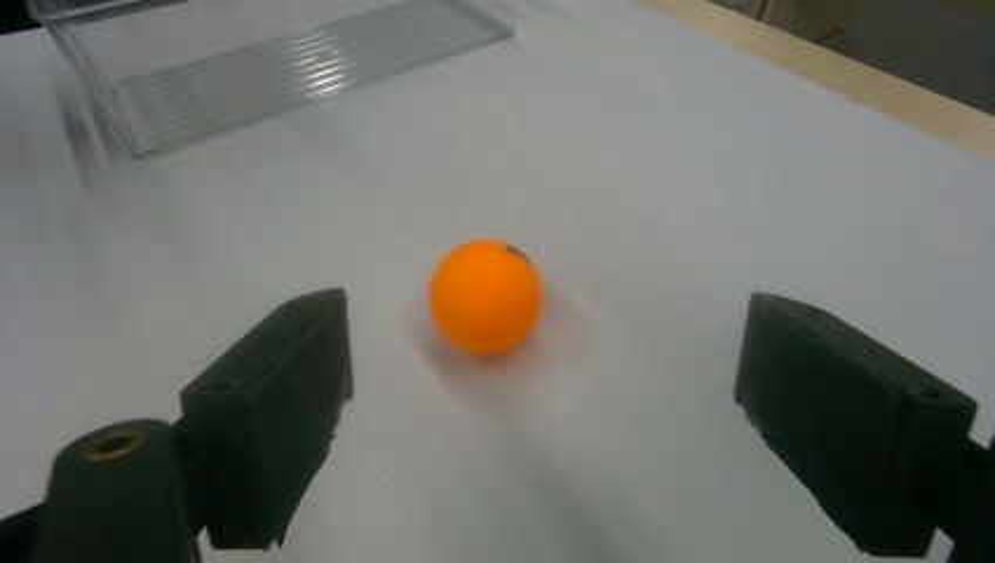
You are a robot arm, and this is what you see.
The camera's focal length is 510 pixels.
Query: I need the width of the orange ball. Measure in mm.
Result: ~38 millimeters.
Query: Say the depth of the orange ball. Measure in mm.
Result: ~167 millimeters.
